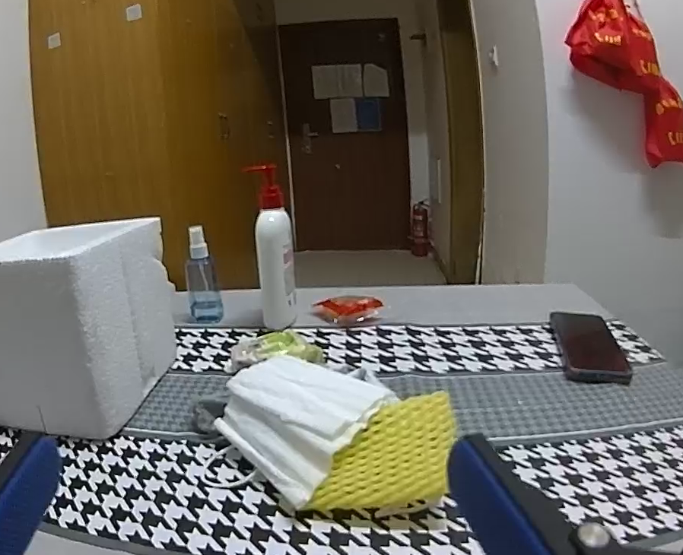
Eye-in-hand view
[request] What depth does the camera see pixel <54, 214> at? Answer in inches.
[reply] 63.1 in
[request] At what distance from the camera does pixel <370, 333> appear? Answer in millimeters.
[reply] 556 mm
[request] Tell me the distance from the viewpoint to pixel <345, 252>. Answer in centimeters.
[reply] 412.4 cm
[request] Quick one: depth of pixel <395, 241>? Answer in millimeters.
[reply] 4193 mm
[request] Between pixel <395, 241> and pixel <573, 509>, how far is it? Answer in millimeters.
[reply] 3977 mm
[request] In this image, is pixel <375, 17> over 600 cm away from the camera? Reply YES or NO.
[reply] NO
